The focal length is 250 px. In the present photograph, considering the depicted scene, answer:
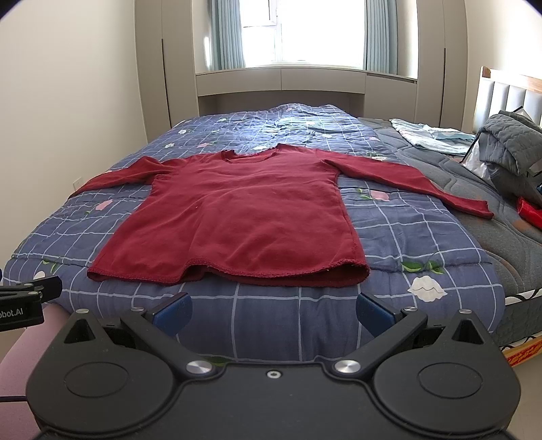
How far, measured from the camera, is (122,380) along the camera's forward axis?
0.044m

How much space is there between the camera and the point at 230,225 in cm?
35.5

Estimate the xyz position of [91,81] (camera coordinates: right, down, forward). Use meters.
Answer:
(-1.270, -1.044, 1.160)

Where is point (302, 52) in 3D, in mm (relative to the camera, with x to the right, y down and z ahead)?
(271, -1794, 2046)

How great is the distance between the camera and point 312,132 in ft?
2.892

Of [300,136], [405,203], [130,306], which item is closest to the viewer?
[130,306]

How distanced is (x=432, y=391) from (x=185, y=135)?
46.41 inches

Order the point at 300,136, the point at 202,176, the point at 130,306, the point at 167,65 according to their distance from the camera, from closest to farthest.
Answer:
1. the point at 130,306
2. the point at 202,176
3. the point at 300,136
4. the point at 167,65

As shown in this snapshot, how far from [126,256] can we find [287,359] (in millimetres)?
259

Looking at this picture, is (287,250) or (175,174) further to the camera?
(175,174)

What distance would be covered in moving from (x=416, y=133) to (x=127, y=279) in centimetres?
131.5

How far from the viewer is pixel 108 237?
0.376 metres

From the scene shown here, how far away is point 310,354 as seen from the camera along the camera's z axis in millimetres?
239

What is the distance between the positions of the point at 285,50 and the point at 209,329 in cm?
263.3

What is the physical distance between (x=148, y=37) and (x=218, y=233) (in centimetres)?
227.2

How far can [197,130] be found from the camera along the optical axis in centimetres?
109.3

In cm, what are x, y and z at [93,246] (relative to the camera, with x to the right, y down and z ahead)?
(-31.6, 2.4, 35.7)

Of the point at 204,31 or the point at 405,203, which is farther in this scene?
the point at 204,31

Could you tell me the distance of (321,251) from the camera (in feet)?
1.016

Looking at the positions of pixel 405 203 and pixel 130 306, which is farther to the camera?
pixel 405 203

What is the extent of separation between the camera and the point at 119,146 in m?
1.639

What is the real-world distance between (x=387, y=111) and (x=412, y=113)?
0.250m

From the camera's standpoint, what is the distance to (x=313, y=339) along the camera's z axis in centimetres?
24.1
